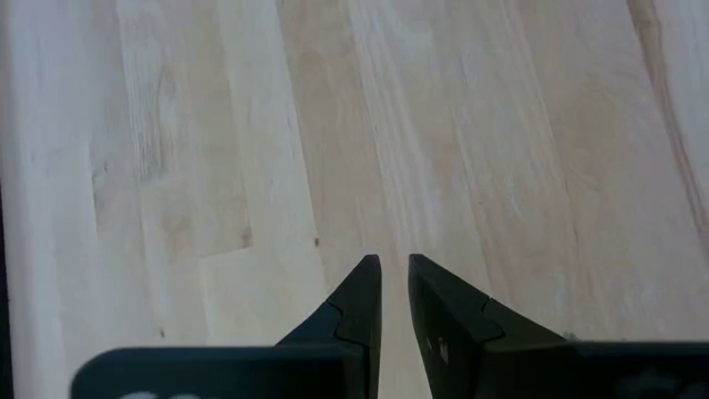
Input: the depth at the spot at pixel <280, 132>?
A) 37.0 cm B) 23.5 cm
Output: B
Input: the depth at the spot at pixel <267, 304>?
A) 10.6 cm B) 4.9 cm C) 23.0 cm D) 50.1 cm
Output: C
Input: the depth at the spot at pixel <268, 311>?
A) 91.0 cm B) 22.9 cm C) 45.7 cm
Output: B
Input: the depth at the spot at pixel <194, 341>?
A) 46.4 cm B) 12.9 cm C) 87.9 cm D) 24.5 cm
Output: D
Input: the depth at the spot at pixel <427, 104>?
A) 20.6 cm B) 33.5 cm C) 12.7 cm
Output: A
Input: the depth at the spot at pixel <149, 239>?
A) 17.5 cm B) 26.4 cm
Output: B
